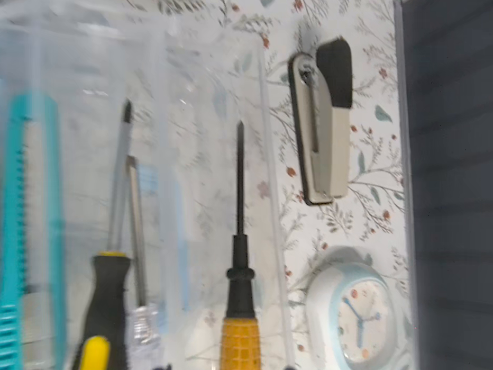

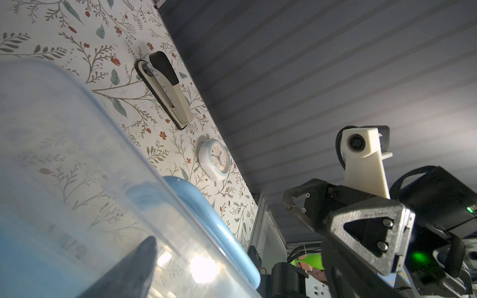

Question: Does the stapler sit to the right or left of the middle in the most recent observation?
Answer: left

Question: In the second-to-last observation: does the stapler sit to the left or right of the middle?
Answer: right

